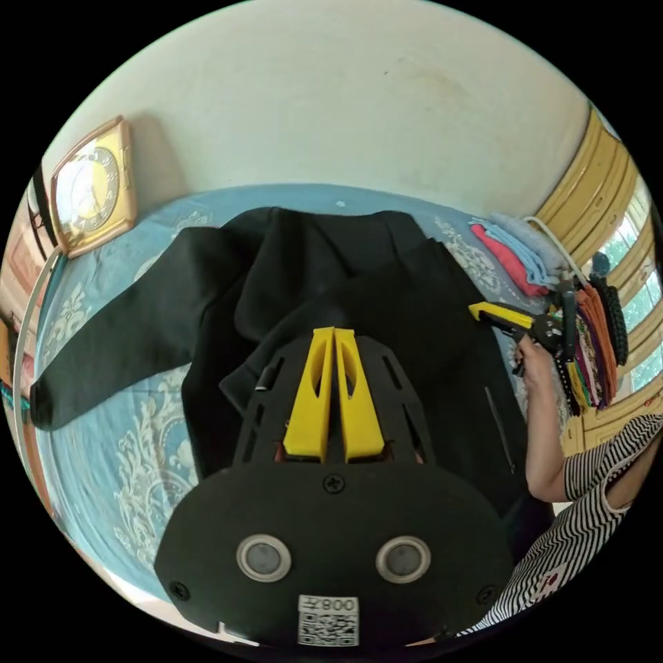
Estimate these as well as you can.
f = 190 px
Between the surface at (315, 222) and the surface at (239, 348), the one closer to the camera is the surface at (239, 348).
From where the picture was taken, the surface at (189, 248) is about 9.9 inches away.
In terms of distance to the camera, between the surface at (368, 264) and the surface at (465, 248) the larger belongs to the surface at (465, 248).
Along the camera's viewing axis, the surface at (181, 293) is 9.4 inches out.
